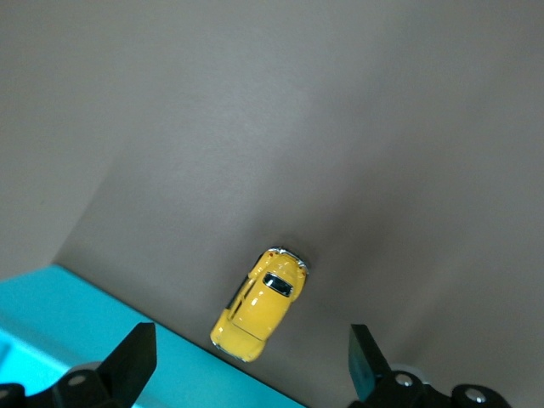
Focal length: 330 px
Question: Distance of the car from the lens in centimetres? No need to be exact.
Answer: Roughly 27 cm.

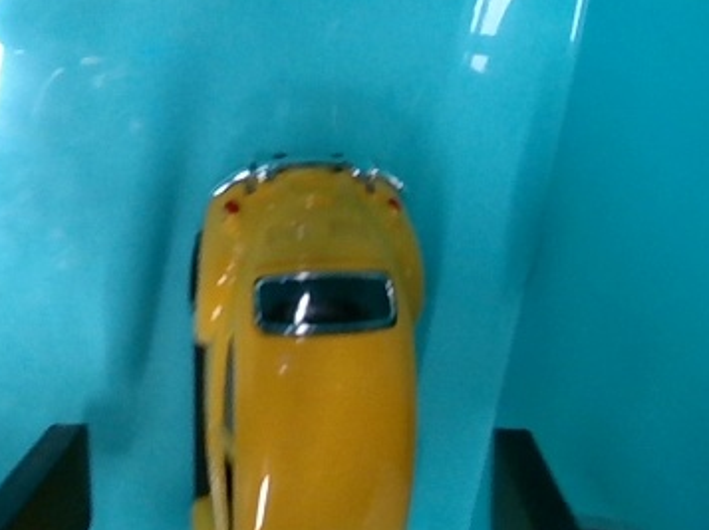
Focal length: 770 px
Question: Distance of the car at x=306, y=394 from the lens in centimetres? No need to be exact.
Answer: Roughly 13 cm.

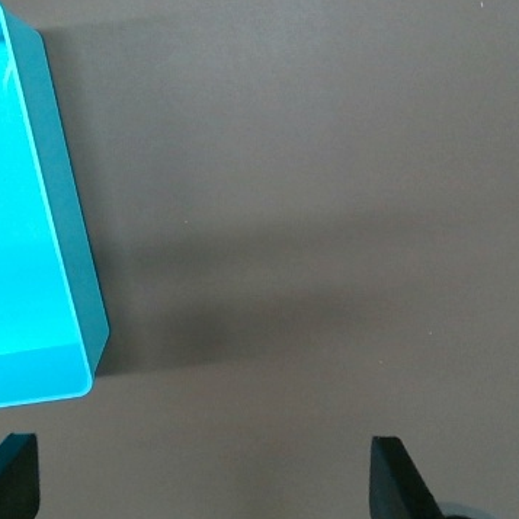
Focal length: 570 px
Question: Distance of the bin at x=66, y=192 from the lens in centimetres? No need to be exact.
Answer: Roughly 49 cm.

